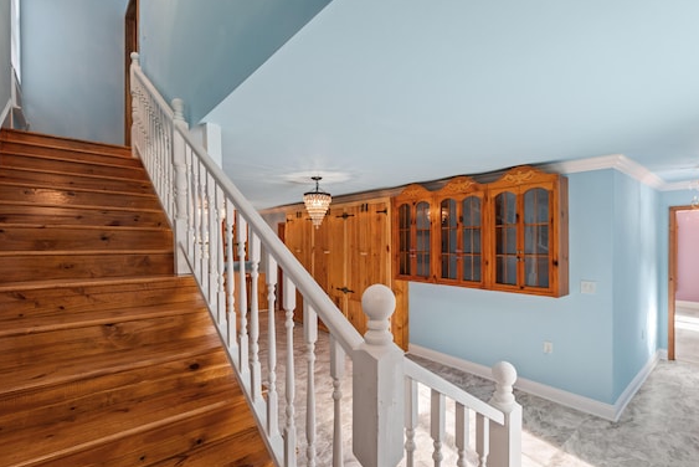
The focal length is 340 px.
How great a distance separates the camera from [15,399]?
1112mm

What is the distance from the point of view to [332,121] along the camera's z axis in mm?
2019

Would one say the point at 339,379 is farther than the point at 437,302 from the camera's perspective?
No

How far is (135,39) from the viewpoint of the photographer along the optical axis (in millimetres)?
4479

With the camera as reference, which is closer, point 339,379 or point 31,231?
point 339,379

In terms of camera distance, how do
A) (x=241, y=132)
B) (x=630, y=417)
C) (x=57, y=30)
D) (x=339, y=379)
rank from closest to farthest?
(x=339, y=379), (x=241, y=132), (x=630, y=417), (x=57, y=30)

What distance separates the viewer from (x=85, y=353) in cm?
139

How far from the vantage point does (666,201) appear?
4.22 m

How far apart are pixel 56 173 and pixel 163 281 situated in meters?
1.32

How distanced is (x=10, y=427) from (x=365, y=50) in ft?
5.73

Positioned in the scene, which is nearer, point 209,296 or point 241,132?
point 209,296

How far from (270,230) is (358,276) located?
12.2 feet

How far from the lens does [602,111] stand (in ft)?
6.03

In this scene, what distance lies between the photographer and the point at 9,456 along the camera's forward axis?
3.25 feet

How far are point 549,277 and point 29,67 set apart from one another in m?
5.94

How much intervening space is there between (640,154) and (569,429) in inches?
91.2

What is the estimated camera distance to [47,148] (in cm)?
254

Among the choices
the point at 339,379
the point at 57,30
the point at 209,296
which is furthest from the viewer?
the point at 57,30

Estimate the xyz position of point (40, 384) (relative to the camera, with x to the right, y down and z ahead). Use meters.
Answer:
(-1.04, 0.51, 1.15)

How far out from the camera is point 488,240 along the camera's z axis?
330 centimetres

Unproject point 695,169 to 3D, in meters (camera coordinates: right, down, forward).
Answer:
(3.44, -0.63, 3.36)

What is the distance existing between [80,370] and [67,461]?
1.08 feet

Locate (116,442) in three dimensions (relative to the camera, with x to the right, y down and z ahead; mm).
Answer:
(-761, 683, 1105)
